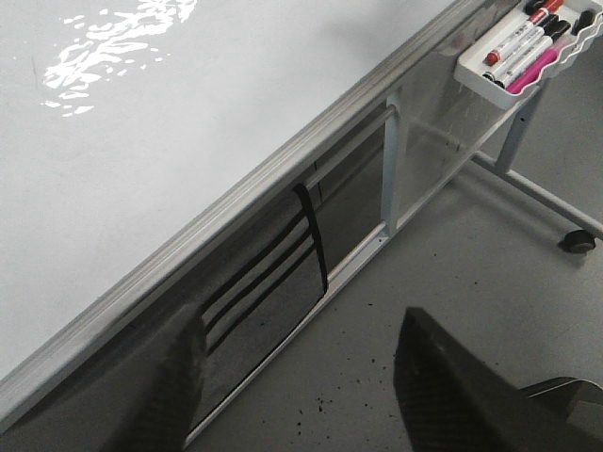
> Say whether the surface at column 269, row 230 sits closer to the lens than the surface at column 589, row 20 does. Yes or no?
yes
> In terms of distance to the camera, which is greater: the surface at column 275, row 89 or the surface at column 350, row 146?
surface at column 350, row 146
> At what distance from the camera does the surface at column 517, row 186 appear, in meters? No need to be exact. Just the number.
1.19
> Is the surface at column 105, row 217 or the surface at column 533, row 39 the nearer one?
surface at column 105, row 217
